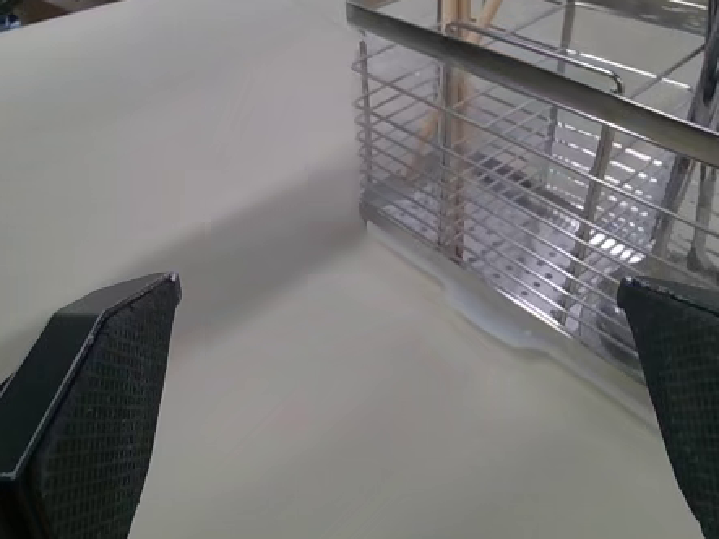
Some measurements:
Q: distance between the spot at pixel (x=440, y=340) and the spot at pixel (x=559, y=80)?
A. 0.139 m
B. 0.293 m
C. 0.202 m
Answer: A.
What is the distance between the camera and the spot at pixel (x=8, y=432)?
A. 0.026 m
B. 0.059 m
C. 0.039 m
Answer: B.
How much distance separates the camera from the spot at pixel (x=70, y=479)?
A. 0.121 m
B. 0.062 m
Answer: B.
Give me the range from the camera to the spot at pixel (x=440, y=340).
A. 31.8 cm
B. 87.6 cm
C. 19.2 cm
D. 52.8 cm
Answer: A.
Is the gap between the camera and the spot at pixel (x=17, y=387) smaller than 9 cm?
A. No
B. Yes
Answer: B.
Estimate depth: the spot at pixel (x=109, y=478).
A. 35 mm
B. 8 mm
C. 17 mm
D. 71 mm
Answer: D.
